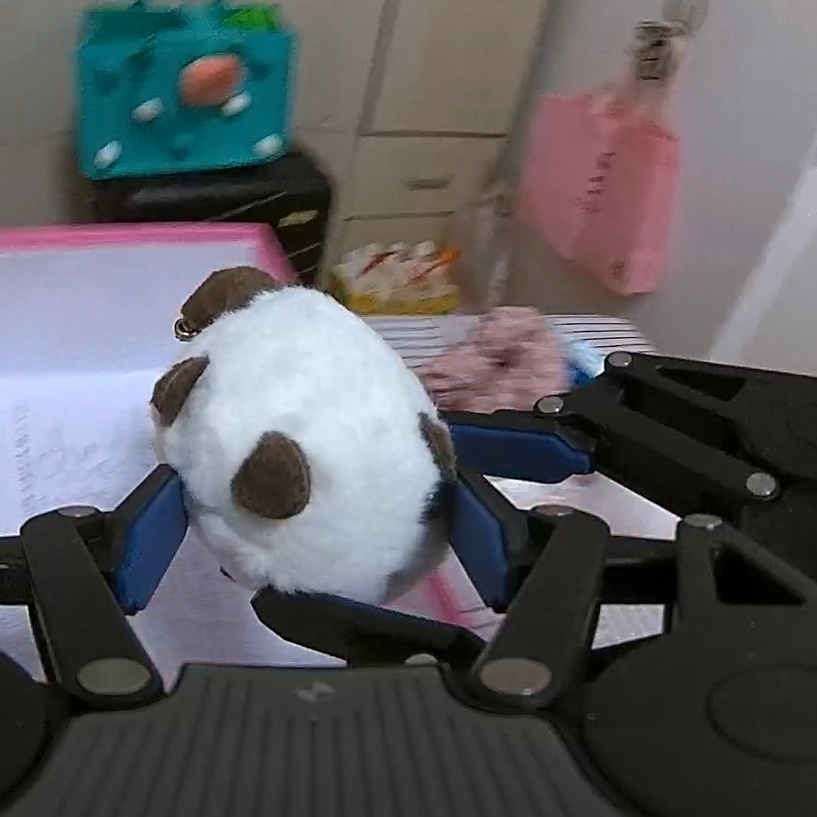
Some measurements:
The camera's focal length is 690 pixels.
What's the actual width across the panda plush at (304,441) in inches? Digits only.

2.7

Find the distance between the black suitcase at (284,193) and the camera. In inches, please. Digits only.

39.2

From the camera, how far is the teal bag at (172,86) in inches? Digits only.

33.5

